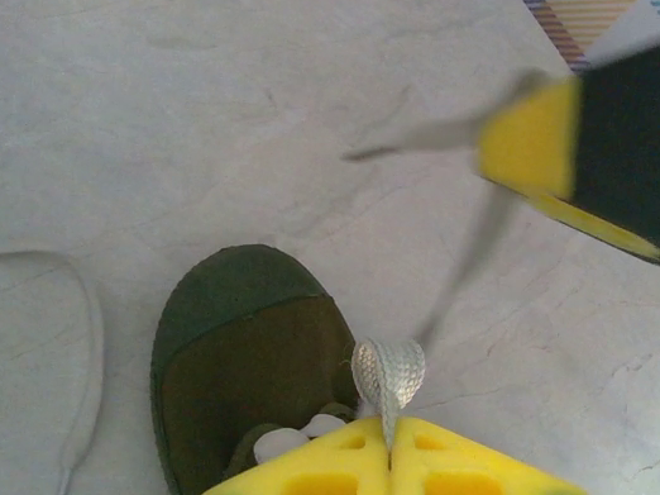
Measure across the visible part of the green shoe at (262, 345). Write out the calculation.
Physical span ≈ 9.4 cm
Opposite edges: (153, 410), (334, 304)
Span in pixels = √((334 - 153)² + (410 - 304)²) = 210 px
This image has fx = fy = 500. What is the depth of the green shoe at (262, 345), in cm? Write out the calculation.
Distance = focal length · physical span / span in pixels = 500 · 9.4 / 210 = 22.4 cm
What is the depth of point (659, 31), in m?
0.54
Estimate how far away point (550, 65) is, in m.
0.53
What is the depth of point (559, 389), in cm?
34.5
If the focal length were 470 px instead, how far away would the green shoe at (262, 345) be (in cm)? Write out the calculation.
Distance = focal length · physical span / span in pixels = 470 · 9.4 / 210 = 21.0 cm
